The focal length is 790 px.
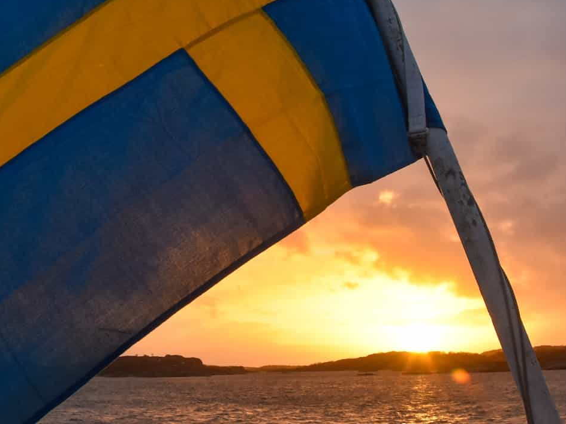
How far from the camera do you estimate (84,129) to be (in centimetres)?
333

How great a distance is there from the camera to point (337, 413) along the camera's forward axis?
64776mm

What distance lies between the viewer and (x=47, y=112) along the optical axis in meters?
3.39

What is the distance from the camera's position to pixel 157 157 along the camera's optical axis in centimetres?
328

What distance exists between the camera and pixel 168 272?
321cm

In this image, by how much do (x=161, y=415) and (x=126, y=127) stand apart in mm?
57959

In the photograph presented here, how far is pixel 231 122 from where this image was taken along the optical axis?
3350 mm

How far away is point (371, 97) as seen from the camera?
3.42 meters

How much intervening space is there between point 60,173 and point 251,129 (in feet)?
2.74

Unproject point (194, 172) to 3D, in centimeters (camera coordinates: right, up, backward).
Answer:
(-37, 16, -328)

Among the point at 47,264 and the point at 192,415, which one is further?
the point at 192,415

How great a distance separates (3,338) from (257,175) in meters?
1.23

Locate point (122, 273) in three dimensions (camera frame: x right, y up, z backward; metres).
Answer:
(-0.66, -0.25, -3.18)

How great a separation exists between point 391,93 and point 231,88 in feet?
2.25

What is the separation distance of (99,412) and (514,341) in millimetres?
63440

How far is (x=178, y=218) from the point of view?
10.6ft

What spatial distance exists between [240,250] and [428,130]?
36.5 inches

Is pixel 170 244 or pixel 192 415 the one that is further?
pixel 192 415

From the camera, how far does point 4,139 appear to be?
3.36 meters

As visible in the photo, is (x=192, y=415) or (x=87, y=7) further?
(x=192, y=415)

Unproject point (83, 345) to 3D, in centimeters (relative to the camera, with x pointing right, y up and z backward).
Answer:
(-81, -54, -315)
